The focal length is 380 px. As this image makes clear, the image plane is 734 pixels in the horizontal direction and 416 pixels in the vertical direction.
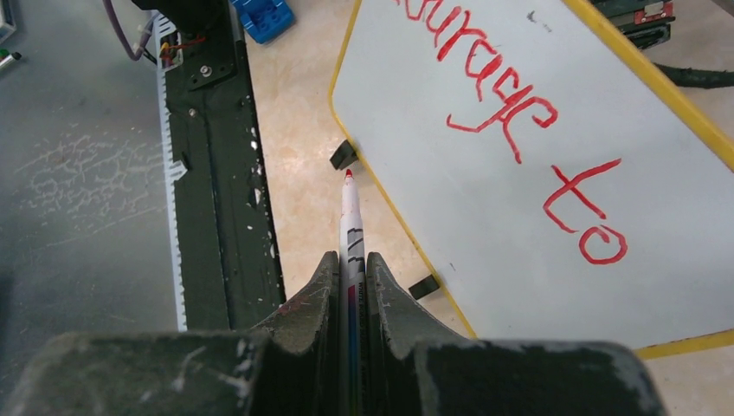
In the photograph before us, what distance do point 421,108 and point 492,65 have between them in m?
0.06

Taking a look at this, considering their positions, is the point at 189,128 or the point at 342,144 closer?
the point at 342,144

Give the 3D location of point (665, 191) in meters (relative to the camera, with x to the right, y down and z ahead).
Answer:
(0.120, -0.008, 0.148)

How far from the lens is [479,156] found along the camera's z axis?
0.21 m

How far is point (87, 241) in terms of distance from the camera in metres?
0.47

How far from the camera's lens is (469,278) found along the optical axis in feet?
0.83

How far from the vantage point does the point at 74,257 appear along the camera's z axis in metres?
0.47

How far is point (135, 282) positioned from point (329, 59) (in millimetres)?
343

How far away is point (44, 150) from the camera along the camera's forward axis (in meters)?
0.53

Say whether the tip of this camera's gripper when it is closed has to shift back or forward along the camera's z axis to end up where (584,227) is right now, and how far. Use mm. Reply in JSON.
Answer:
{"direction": "forward", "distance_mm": 29}

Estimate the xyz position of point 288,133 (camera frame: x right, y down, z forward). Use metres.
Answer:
(-0.088, -0.086, 0.419)

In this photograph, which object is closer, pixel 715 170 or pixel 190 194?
pixel 715 170

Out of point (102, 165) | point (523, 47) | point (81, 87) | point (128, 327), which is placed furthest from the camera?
point (81, 87)

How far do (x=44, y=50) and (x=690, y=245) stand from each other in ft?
2.64

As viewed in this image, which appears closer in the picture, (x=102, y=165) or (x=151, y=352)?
(x=151, y=352)

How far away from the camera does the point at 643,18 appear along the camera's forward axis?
0.794 ft

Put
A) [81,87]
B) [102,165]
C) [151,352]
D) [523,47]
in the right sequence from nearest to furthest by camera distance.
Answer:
[151,352], [523,47], [102,165], [81,87]

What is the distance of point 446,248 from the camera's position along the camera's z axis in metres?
0.26

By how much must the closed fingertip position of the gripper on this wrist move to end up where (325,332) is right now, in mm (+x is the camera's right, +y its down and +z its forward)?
(-4, 3, -76)

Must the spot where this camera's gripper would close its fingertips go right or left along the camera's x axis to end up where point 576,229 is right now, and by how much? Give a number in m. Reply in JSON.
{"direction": "right", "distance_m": 0.106}

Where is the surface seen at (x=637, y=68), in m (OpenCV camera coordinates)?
(0.106, -0.056, 0.145)

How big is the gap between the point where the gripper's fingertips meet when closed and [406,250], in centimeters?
20.9

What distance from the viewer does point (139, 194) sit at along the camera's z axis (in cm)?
46.0

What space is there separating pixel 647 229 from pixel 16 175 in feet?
2.42

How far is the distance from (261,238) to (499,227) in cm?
26.5

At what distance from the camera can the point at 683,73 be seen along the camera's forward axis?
0.31 m

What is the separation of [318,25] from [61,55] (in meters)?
0.43
